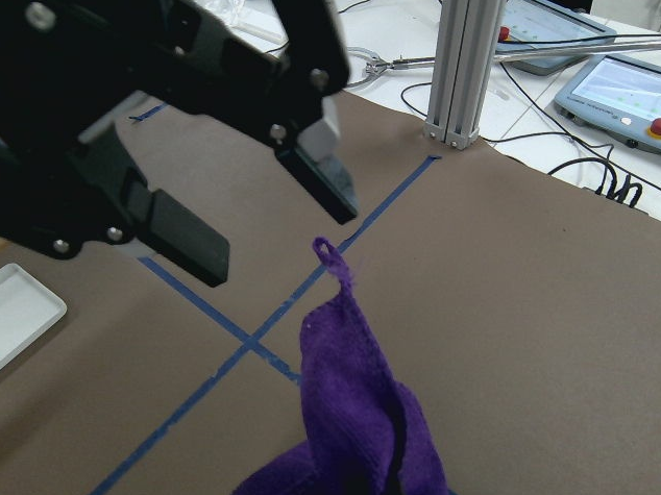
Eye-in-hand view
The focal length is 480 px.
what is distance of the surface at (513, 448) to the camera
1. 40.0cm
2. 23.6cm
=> 1.
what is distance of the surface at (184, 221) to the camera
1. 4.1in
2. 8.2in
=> 2.
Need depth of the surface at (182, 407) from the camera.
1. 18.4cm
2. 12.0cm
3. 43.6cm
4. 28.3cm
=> 3.
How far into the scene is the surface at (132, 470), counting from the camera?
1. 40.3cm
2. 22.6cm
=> 1.
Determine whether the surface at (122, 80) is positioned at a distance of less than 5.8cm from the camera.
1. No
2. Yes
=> 1.
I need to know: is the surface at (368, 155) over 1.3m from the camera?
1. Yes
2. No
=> 2.
